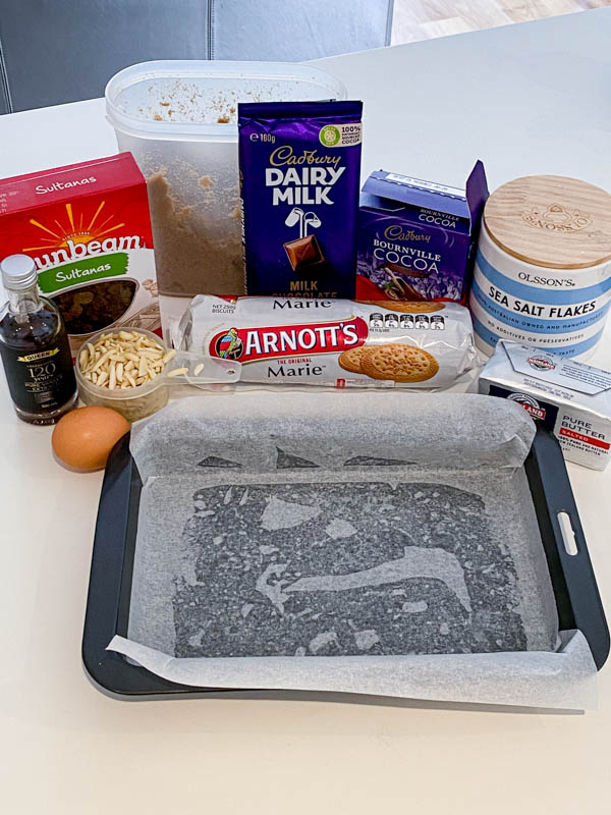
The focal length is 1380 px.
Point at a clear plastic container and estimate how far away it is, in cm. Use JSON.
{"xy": [200, 156], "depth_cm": 99.9}
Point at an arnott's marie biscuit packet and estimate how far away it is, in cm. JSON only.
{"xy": [333, 341], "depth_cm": 101.3}
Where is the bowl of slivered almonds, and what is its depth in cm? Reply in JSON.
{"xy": [124, 372], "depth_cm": 99.2}
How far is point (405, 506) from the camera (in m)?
0.968
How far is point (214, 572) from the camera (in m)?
0.925
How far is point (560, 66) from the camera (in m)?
1.346
